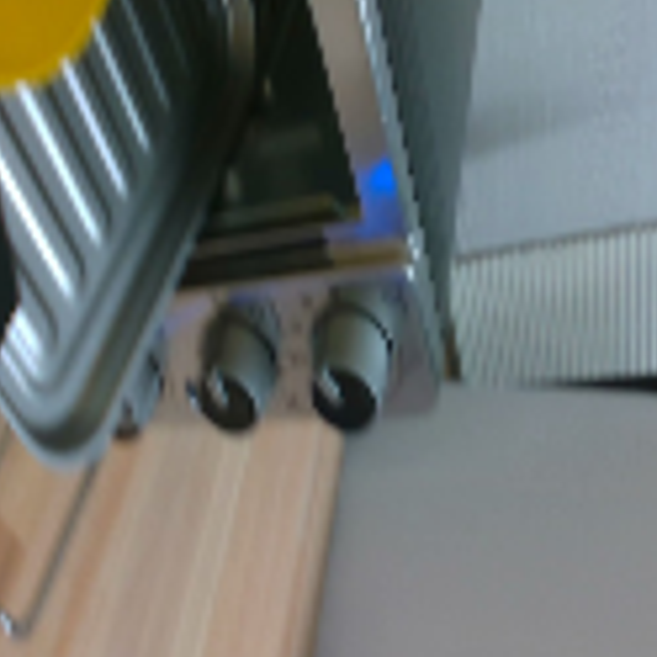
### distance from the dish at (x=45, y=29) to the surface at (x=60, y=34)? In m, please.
roughly 0.004 m

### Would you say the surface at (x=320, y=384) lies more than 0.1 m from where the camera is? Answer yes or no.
yes

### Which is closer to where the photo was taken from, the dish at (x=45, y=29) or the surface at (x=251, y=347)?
the dish at (x=45, y=29)

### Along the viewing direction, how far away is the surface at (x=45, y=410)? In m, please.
roughly 0.235 m

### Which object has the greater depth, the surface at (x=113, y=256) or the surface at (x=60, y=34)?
the surface at (x=113, y=256)

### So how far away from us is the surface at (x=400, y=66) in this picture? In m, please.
roughly 0.267 m

